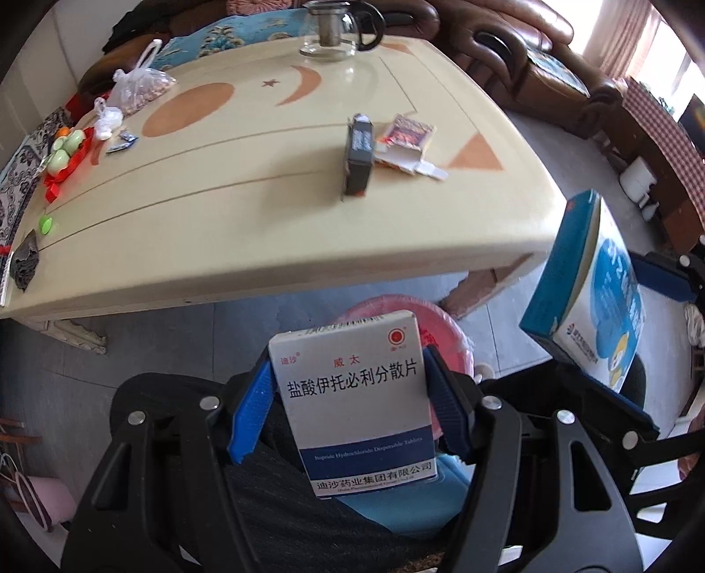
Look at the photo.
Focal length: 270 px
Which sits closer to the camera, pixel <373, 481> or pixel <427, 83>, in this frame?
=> Pixel <373, 481>, by the look of it.
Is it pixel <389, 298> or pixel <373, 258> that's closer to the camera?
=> Pixel <373, 258>, it seems.
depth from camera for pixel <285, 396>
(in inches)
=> Looks like 4.0 inches.
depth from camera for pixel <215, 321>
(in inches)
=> About 27.1 inches.
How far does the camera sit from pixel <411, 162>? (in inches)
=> 12.1 inches or so.
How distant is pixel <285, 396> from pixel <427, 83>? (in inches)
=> About 22.9 inches.
